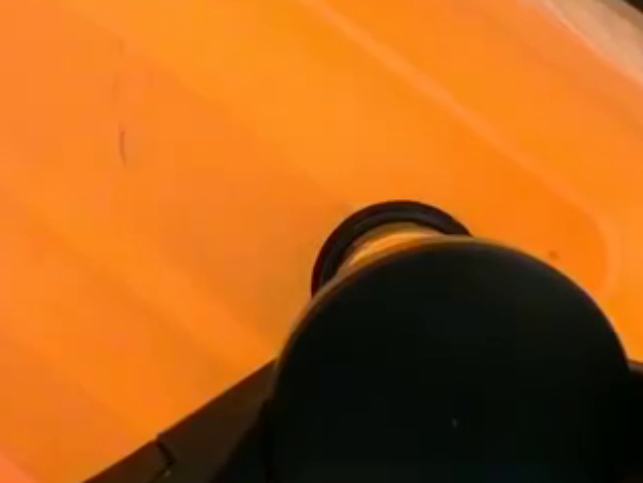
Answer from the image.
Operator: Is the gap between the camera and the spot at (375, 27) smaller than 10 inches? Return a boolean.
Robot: true
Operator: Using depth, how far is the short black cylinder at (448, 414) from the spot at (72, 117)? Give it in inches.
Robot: about 7.1 inches
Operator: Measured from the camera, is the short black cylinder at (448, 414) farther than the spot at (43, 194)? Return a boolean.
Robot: false
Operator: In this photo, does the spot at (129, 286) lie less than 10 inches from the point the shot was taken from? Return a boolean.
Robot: true
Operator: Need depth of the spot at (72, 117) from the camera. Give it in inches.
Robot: about 8.5 inches
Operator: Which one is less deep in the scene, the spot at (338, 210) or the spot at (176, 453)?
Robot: the spot at (176, 453)
